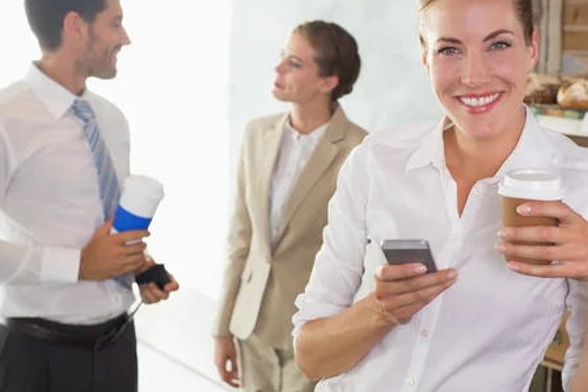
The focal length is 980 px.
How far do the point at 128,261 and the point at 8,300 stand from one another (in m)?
0.38

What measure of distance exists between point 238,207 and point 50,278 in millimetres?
879

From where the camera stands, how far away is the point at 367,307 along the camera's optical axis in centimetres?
154

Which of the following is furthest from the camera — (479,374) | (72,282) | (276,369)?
(276,369)

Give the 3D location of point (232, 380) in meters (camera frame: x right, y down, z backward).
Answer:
(-0.21, 0.63, -3.35)

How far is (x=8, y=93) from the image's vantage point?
2.68m

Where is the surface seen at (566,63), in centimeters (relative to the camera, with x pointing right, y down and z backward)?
(89, -43, -315)

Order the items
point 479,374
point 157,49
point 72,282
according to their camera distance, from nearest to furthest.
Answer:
point 479,374
point 72,282
point 157,49

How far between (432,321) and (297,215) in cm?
156

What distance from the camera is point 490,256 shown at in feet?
5.16

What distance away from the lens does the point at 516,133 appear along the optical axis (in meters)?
1.62

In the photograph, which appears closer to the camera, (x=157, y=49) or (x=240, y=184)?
(x=240, y=184)

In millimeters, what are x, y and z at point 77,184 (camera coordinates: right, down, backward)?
(-596, -33, -2707)

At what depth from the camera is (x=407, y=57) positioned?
3.80 meters

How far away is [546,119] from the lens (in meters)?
2.79

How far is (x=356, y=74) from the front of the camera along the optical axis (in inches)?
136

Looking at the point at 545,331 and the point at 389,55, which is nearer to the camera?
the point at 545,331

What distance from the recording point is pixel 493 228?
5.20ft

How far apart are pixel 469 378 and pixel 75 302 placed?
1442 millimetres

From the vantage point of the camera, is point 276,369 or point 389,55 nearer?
point 276,369

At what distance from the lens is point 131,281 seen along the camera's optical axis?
9.42ft

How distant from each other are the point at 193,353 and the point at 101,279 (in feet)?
10.4

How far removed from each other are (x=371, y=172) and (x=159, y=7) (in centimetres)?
452
